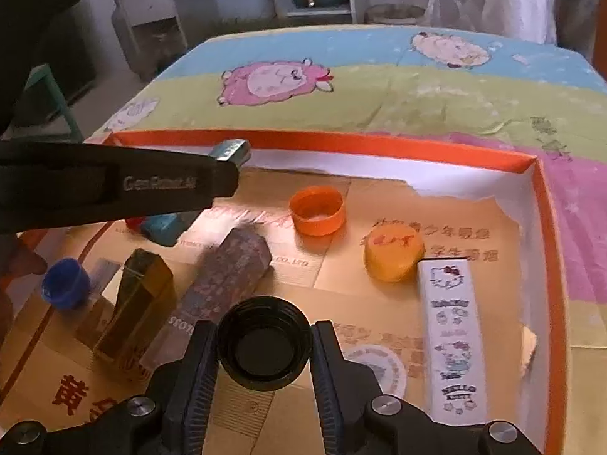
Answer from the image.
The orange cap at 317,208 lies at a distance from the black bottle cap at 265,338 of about 11.0 centimetres.
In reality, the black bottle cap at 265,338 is 3.0 centimetres wide.
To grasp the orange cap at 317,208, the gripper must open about 2.9 centimetres.
